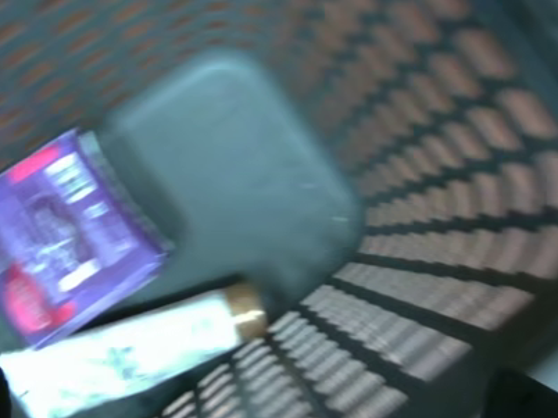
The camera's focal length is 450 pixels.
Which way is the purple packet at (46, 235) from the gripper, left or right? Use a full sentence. Horizontally, the purple packet at (46, 235) is offset from the gripper to the left.
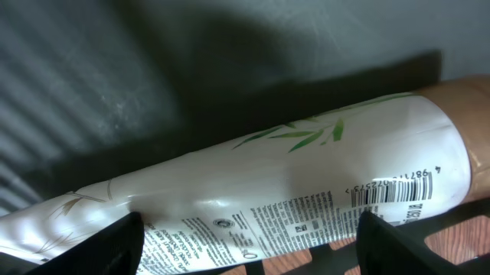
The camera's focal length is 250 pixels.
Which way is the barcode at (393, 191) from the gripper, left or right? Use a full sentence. Horizontally, the barcode at (393, 191) is offset from the gripper to the right.
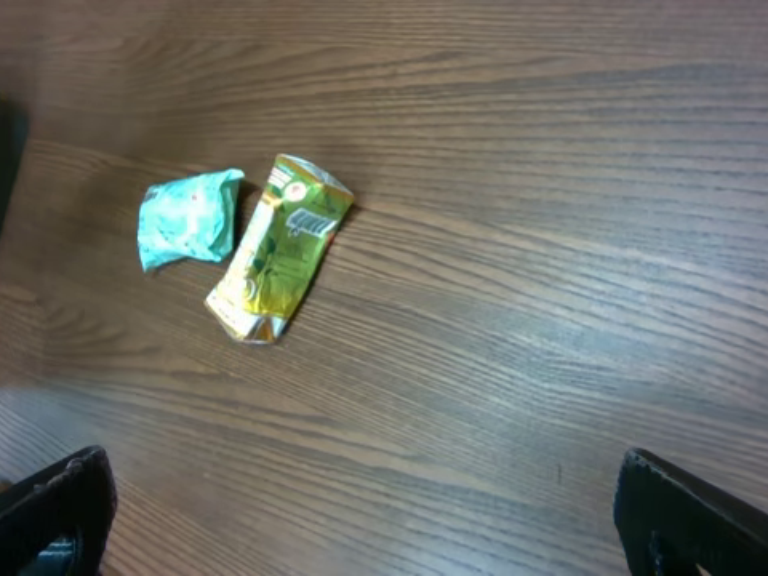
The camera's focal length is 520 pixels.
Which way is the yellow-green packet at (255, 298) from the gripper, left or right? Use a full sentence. Horizontally, the yellow-green packet at (255, 298) is offset from the gripper to the left.
